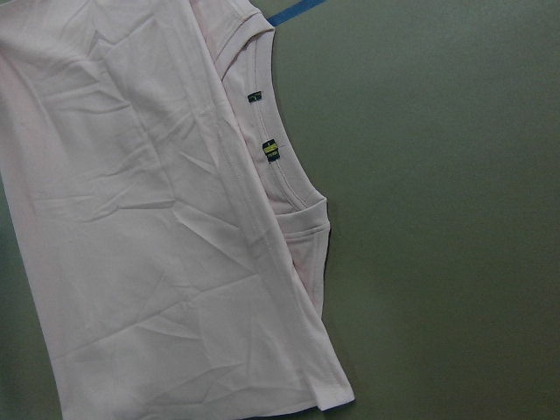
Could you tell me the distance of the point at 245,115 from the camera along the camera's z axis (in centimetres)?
36.1

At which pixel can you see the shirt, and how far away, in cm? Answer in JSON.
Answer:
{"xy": [149, 219], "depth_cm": 40.2}

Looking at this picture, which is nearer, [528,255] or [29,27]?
[528,255]

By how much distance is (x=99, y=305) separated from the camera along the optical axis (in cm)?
42.5

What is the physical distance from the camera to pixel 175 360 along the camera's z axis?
377 millimetres

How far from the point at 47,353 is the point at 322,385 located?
32.9 centimetres

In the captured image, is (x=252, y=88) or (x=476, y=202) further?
(x=252, y=88)

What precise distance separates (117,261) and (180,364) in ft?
0.412

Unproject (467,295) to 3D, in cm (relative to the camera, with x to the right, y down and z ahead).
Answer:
(12.9, 6.0, 27.9)

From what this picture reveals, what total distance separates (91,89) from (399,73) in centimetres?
33.2

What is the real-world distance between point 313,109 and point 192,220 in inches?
5.93

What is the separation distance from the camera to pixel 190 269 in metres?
0.377

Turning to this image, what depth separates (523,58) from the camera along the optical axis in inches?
10.68

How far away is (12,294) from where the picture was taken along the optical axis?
0.490m

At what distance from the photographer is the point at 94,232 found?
0.435 metres

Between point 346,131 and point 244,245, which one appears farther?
point 244,245

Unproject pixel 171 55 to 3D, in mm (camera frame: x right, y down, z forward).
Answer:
(-109, -152, 400)

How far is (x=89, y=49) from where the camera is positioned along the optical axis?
1.484 ft
